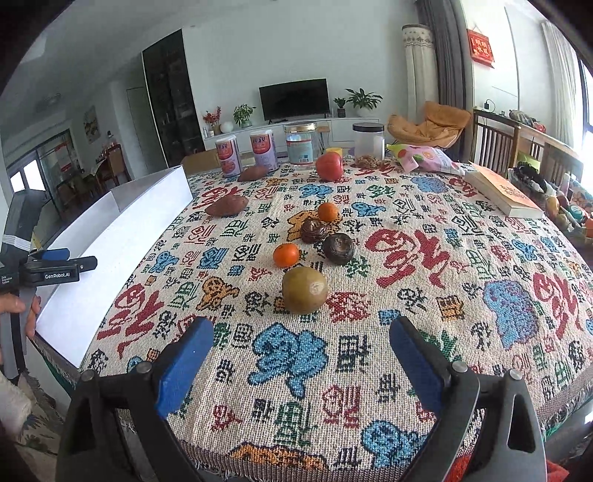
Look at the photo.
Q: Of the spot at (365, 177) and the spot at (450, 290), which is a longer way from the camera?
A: The spot at (365, 177)
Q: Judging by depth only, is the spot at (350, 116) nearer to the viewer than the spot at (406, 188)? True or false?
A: False
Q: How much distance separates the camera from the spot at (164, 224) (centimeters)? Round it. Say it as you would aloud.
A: Forty-three centimetres
